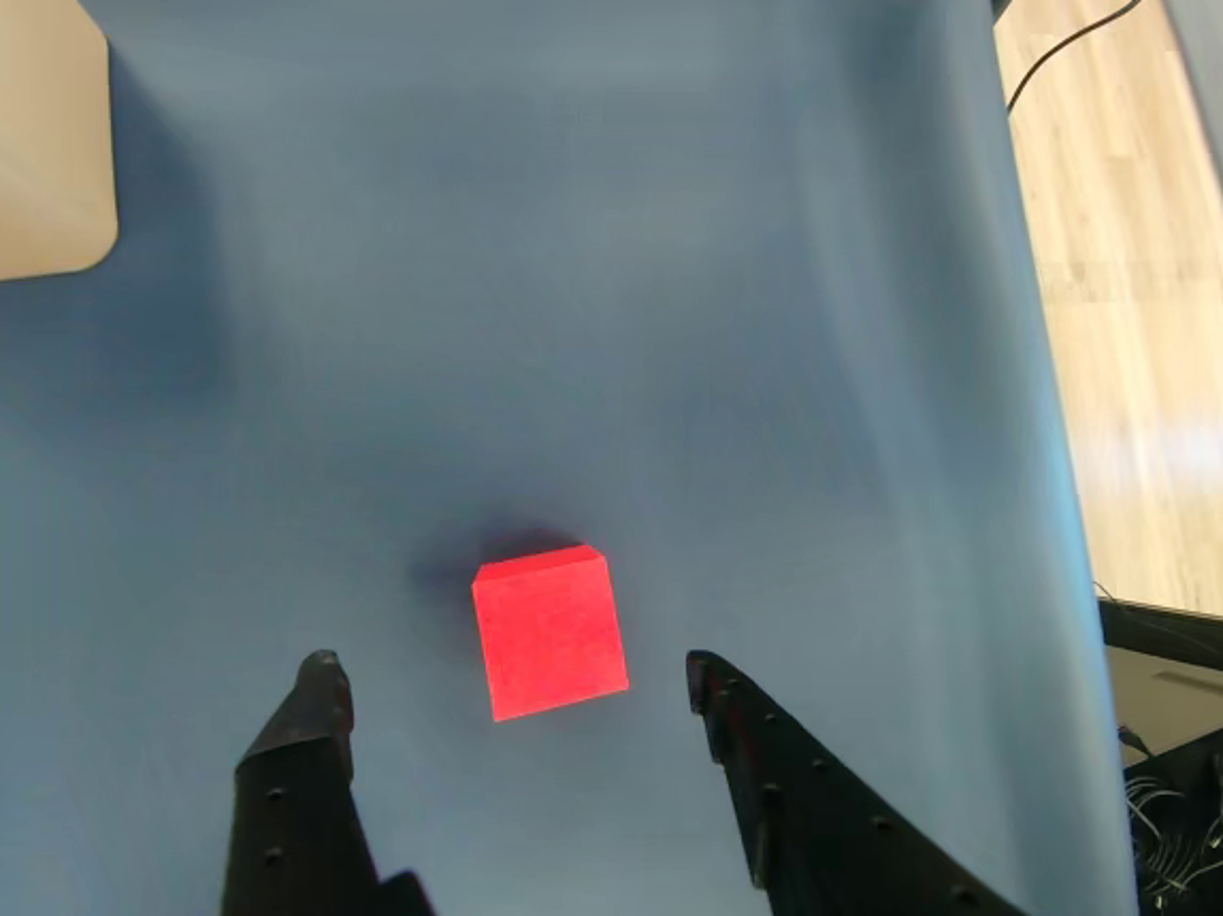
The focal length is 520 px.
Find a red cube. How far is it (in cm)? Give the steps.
Position in the image: (546, 608)
Opposite edges: (481, 644), (616, 619)
Apparent size = √((616 − 481)² + (644 − 619)²) = 137 px
Real size ≈ 3.4 cm
Distance = focal length × real size ÷ apparent size = 520 × 3.4 ÷ 137 = 12.9 cm
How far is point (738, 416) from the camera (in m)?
0.181
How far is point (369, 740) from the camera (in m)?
0.159
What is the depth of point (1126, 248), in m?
1.084
